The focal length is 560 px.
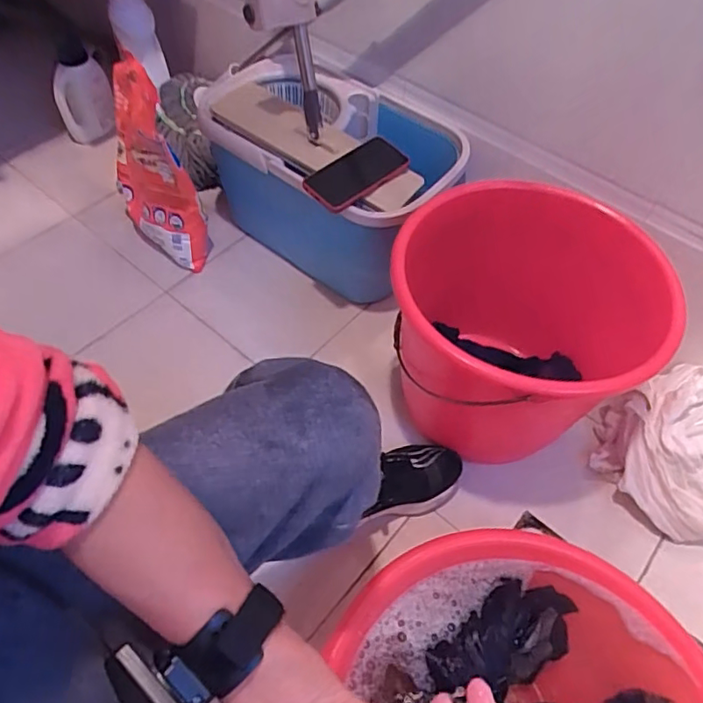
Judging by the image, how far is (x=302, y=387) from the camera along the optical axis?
1.242 ft

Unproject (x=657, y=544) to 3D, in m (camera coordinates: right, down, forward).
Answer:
(0.461, 0.291, 0.838)

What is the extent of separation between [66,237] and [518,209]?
93.0cm

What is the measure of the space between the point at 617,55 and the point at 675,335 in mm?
444

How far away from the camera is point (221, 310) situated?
3.426ft

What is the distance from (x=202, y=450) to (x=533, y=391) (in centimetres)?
38.4

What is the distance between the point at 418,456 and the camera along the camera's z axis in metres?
0.829

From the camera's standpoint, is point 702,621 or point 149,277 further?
point 149,277

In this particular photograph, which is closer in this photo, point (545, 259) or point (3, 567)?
point (3, 567)

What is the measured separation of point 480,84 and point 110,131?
835 millimetres

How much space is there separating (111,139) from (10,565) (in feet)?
3.770

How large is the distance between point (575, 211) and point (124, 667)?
73.4cm

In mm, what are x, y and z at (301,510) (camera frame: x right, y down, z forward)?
(-34, 106, 372)

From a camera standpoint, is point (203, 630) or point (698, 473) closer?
point (203, 630)

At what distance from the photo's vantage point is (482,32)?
2.794 feet

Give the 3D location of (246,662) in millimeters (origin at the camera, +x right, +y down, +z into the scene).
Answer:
(-56, 165, 296)

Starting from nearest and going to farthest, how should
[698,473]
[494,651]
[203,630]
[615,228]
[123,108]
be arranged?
[203,630]
[494,651]
[615,228]
[698,473]
[123,108]

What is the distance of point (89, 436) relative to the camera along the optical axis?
0.284 meters

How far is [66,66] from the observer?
1.209m

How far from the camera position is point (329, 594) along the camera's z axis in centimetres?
76.0

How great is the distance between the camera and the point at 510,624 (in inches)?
25.36

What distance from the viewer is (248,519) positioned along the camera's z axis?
36.7 centimetres

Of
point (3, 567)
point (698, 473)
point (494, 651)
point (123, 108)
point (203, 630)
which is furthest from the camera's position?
point (123, 108)
